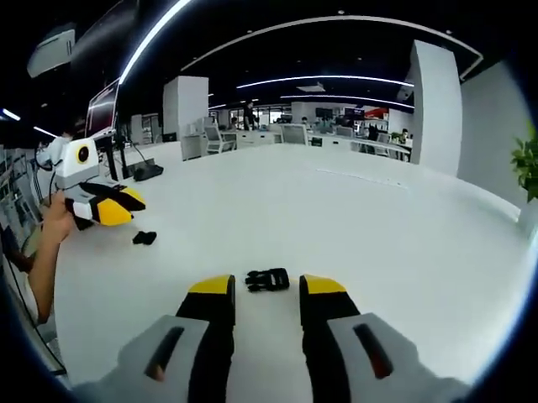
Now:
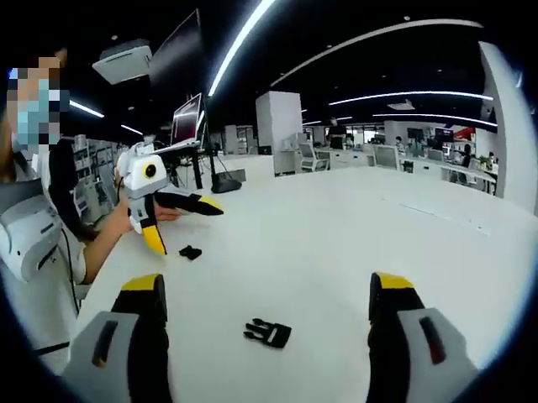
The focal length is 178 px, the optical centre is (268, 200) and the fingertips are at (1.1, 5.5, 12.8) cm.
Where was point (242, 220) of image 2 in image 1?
[173, 204]
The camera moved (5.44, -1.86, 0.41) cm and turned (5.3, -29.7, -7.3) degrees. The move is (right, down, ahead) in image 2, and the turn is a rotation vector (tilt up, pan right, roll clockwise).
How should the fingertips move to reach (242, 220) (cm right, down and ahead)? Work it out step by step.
Match in image 1: (173, 204)
Lens distortion: too large to triangulate
Estimated depth: about 32.5 cm
Right of the camera = (x - centre x) * depth / focal length = (242 - 268) * 32.5 / 178 = -4.7 cm
Down from the camera = (y - centre y) * depth / focal length = (220 - 200) * 32.5 / 178 = 3.7 cm
From the fingertips = (right, down, depth) - fingertips = (-4.7, 3.7, 32.5) - (1.1, 5.5, 12.8) = (-5.8, -1.8, 19.7) cm
Would the fingertips close on that exact spot? no
